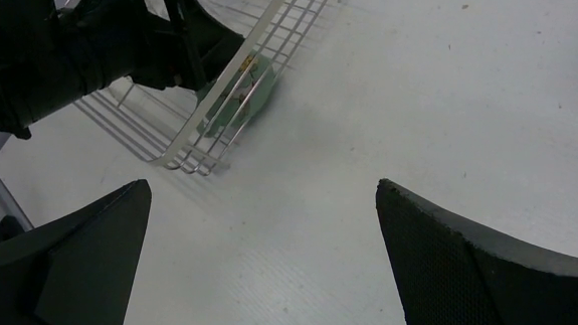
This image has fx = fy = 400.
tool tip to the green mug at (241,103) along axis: 19.9 cm
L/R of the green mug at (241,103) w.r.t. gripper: left
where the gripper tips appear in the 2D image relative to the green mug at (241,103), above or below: below
